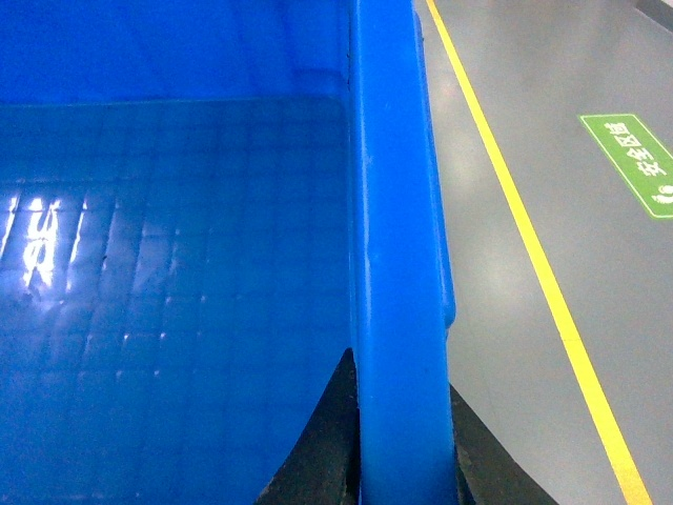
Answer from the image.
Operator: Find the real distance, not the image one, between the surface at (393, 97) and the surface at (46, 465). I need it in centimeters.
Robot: 25.2cm
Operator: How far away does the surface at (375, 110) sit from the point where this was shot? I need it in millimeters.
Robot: 93mm
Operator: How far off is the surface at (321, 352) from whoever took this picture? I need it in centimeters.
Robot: 23.7cm
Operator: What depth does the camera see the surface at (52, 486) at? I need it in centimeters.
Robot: 21.6cm
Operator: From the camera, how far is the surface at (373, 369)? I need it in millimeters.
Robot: 74mm
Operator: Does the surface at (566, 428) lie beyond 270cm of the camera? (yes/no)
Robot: no
